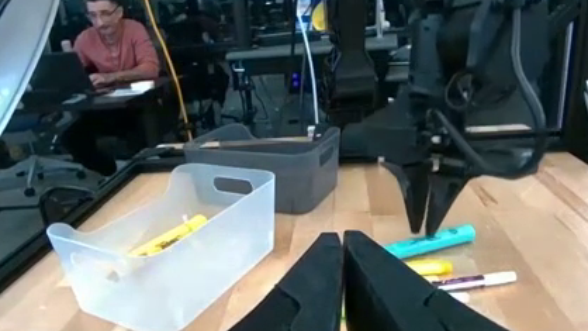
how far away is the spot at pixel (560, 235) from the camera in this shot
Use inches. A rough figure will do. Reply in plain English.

The distance between the lens and the spot at pixel (560, 235) is 19 in.

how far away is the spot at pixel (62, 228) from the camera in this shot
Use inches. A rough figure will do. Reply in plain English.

The distance between the lens and the spot at pixel (62, 228) is 16 in.

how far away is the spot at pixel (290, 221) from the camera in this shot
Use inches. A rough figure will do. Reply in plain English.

The distance between the lens and the spot at pixel (290, 221) is 23 in.

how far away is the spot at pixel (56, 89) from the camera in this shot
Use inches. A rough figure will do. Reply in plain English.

The distance between the lens and the spot at pixel (56, 89) is 83 in.

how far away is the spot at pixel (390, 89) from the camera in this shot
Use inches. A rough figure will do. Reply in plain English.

The distance between the lens and the spot at pixel (390, 89) is 46 in.

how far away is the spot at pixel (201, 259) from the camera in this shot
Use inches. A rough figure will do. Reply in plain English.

The distance between the lens and the spot at pixel (201, 259) is 16 in.

